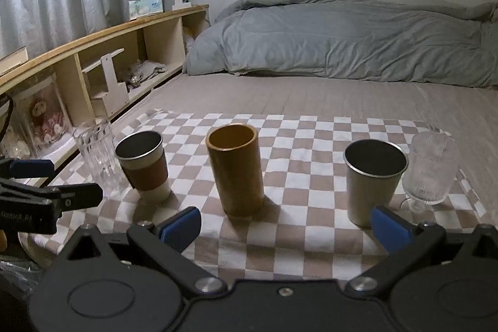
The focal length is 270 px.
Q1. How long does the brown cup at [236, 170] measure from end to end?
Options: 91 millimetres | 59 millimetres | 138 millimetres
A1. 138 millimetres

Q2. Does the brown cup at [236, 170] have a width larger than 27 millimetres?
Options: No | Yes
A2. Yes

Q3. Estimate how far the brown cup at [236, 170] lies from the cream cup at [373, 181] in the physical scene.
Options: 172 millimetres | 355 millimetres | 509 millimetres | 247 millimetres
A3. 172 millimetres

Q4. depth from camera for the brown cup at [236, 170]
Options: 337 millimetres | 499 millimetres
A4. 337 millimetres

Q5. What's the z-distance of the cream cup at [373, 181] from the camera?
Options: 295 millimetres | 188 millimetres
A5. 295 millimetres

